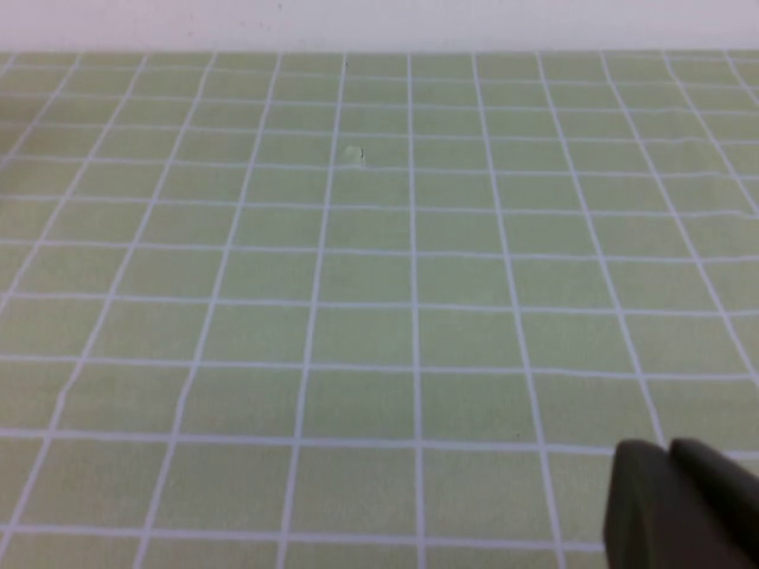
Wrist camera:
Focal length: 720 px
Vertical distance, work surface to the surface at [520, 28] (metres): 0.016
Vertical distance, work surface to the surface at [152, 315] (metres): 0.000
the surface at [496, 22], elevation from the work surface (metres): 0.021
